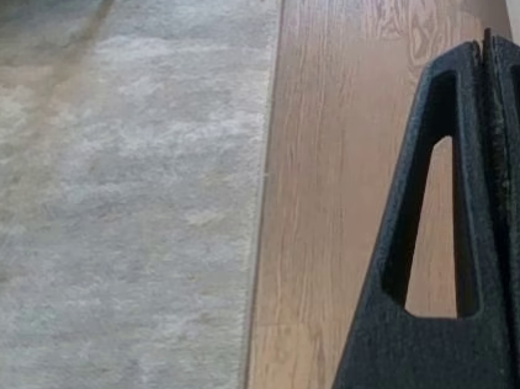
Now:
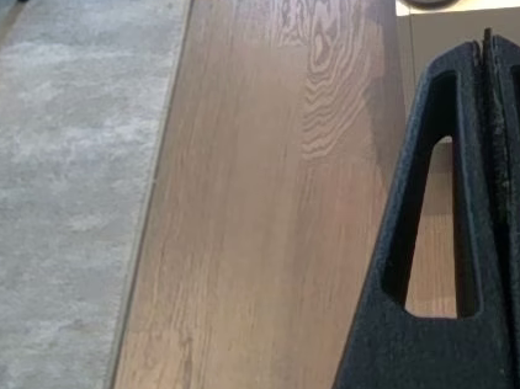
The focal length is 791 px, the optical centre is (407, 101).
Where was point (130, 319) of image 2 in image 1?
[257, 313]
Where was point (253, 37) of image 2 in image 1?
[350, 30]
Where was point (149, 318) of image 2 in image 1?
[277, 311]
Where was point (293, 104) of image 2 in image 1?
[399, 96]
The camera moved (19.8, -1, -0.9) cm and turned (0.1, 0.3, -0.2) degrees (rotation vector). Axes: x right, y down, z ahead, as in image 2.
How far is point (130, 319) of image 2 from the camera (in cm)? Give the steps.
Match in image 1: (257, 313)
Lens distortion: small
Corrected for the turn = (257, 313) rotated by (-0.1, -0.3, 0.2) degrees = (252, 314)
Shift in x = 252 - 130 = 122 px
Pixels from centre = 252 - 407 = -155 px
Depth = (focal length * move right - pixels from centre * move ahead) / shift = (791 * 19.8 - (-155) * (-0.9)) / 122 = (15661.8 - 139.5) / 122 = 15522.3 / 122 = 127.2 cm
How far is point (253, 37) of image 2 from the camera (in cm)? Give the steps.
Match in image 1: (350, 30)
Lens distortion: small
Corrected for the turn = (350, 30) rotated by (-0.1, -0.3, 0.2) degrees = (346, 31)
Shift in x = 346 - 253 = 93 px
Pixels from centre = 346 - 407 = -61 px
Depth = (focal length * move right - pixels from centre * move ahead) / shift = (791 * 19.8 - (-61) * (-0.9)) / 93 = (15661.8 - 54.9) / 93 = 15606.9 / 93 = 167.8 cm
